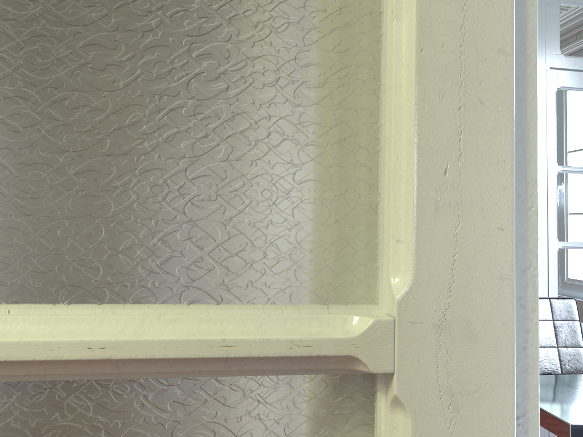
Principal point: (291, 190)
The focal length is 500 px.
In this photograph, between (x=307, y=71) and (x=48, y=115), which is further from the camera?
(x=307, y=71)

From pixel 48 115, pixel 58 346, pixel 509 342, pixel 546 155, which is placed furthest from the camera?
pixel 546 155

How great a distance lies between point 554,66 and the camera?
289cm

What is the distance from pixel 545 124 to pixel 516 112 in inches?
113

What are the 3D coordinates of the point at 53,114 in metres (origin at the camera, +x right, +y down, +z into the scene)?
(-0.13, -0.04, 0.28)

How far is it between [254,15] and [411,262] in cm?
18

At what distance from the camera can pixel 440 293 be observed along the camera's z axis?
300mm

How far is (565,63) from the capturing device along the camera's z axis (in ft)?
9.53

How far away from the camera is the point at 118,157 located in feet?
0.94

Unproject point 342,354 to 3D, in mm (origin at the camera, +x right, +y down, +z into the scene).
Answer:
(29, 94, 288)

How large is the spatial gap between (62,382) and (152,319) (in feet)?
0.19

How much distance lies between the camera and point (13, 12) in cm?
28

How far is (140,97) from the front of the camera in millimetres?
292

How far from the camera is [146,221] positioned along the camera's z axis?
0.29 m

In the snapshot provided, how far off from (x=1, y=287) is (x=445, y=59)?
0.29m

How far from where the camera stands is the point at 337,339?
0.94 ft

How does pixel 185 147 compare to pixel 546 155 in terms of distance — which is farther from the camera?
pixel 546 155

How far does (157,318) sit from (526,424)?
0.24 m

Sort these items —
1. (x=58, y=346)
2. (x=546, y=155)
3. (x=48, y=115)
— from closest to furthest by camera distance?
1. (x=58, y=346)
2. (x=48, y=115)
3. (x=546, y=155)

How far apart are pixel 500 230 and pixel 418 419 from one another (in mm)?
123

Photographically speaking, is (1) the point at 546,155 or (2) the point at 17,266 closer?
(2) the point at 17,266

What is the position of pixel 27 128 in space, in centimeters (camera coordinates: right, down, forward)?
(-15, -3, 28)

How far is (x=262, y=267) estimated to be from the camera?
298 millimetres
